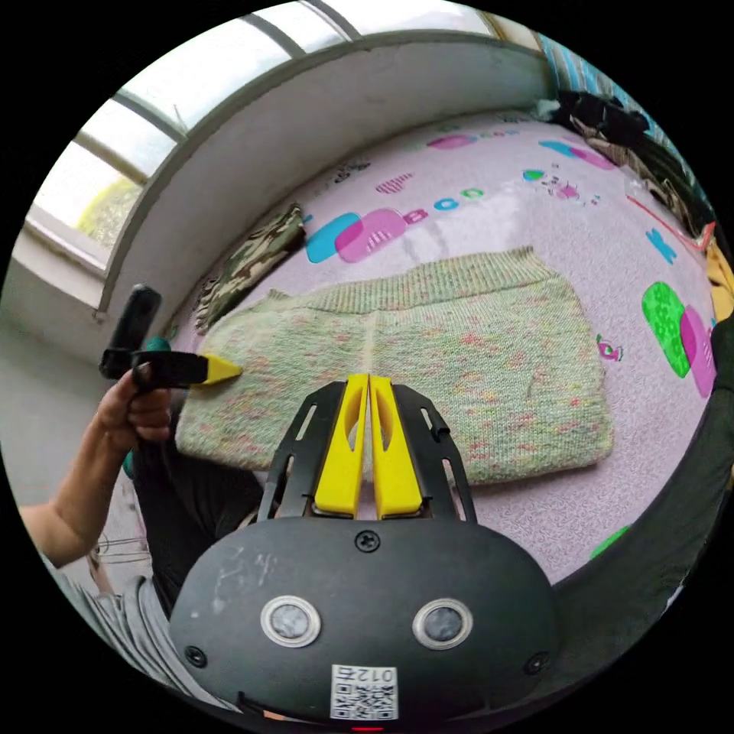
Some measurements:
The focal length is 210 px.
Input: In this picture, how far from the camera is pixel x=222, y=225? Use meters. Round it. Answer in JSON.
Output: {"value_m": 0.74}
Input: Camera-to-pixel x=361, y=228 range? Use meters. Round it. Answer in JSON.
Output: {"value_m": 0.45}
Input: what depth is pixel x=498, y=369 at
Use meters. Round it. Answer in JSON.
Output: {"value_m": 0.20}
Input: What's the depth of pixel x=253, y=298 in this frame? Use meters. Round it. Answer in JSON.
Output: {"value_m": 0.56}
